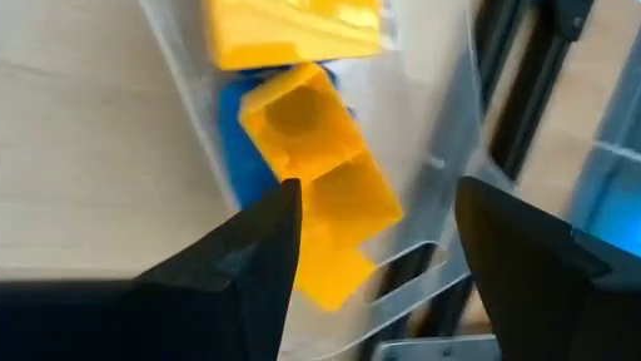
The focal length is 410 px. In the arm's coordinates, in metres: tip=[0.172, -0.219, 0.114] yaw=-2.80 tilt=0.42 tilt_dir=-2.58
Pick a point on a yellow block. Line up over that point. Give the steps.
Yellow block: at (296, 120)
Spot straight below the gripper: (332, 165)
Error right in the image: about -0.010 m
Error up in the image: about 0.015 m
Image right, in the arm's axes = (cos(yaw), sin(yaw)) = (cos(-2.80), sin(-2.80)) = (-0.942, -0.335)
Image up, in the arm's axes = (-sin(yaw), cos(yaw)) = (0.335, -0.942)
Move = error right * image right + error up * image up = -0.010 * (-0.942, -0.335) + 0.015 * (0.335, -0.942) = (0.014, -0.011) m
New position = tip + move = (0.172, -0.219) + (0.014, -0.011) = (0.186, -0.230) m
Distance to move = sqrt(0.014^2 + (-0.011)^2) = 0.018 m
Already lined up (within 0.02 m)? 0.018 < 0.02, so yes
